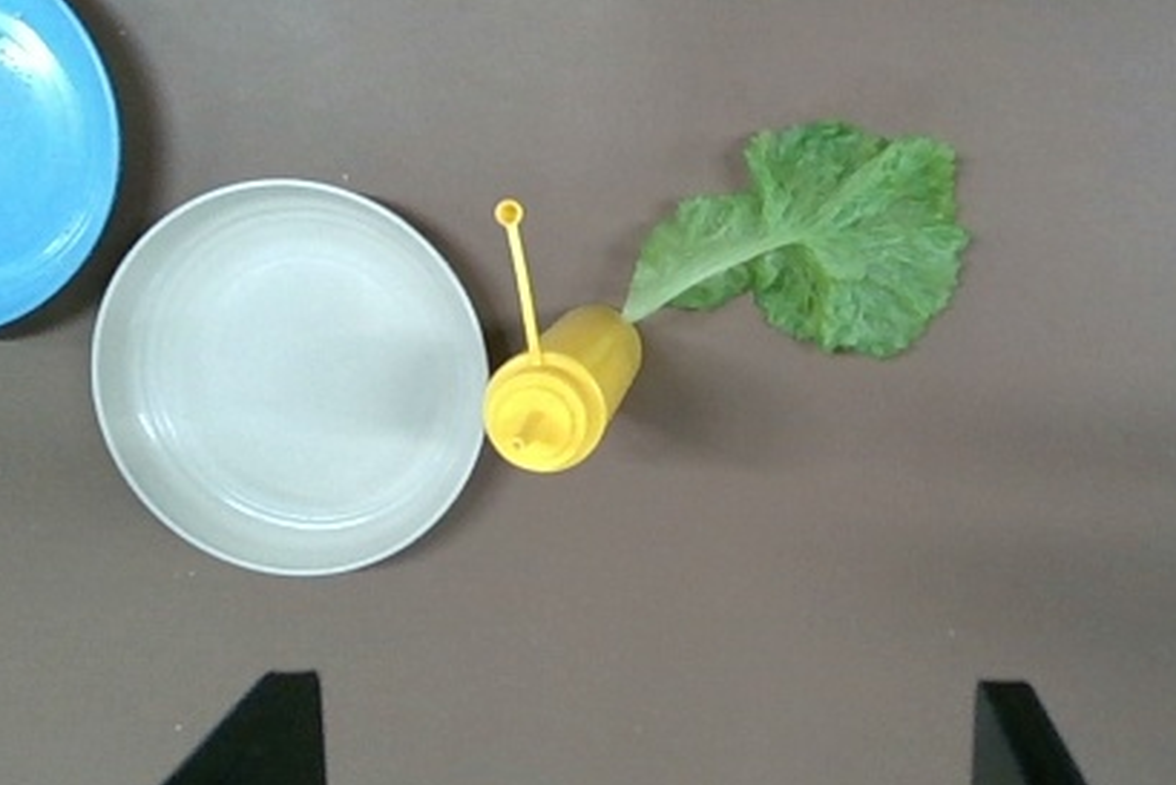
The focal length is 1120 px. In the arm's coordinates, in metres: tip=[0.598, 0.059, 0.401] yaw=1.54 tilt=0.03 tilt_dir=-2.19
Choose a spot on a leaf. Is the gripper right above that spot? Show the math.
Leaf: at (843, 237)
Where the gripper would land: (723, 340)
Error right in the image ≈ 0.059 m
Error up in the image ≈ 0.053 m
Image right, in the arm's axes = (cos(yaw), sin(yaw)) = (cos(1.54), sin(1.54)) = (0.031, 1.000)
Image up, in the arm's axes = (-sin(yaw), cos(yaw)) = (-1.000, 0.031)
Move = error right · image right + error up · image up = 0.059 · (0.031, 1.000) + 0.053 · (-1.000, 0.031) = (-0.051, 0.061) m
Goal = tip + move = (0.598, 0.059) + (-0.051, 0.061) = (0.547, 0.120) m
Length of the move = √((-0.051)² + 0.061²) = 0.080 m
Lined up (within 0.02 m)? 0.080 ≥ 0.02, so no
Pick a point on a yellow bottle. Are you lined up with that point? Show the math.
Yellow bottle: at (556, 395)
Where the gripper would land: (723, 340)
Error right in the image ≈ -0.058 m
Error up in the image ≈ 0.000 m
Image right, in the arm's axes = (cos(yaw), sin(yaw)) = (cos(1.54), sin(1.54)) = (0.031, 1.000)
Image up, in the arm's axes = (-sin(yaw), cos(yaw)) = (-1.000, 0.031)
Move = error right · image right + error up · image up = -0.058 · (0.031, 1.000) + 0.000 · (-1.000, 0.031) = (-0.002, -0.058) m
Goal = tip + move = (0.598, 0.059) + (-0.002, -0.058) = (0.596, 0.001) m
Length of the move = √((-0.002)² + (-0.058)²) = 0.058 m
Lined up (within 0.02 m)? 0.058 ≥ 0.02, so no
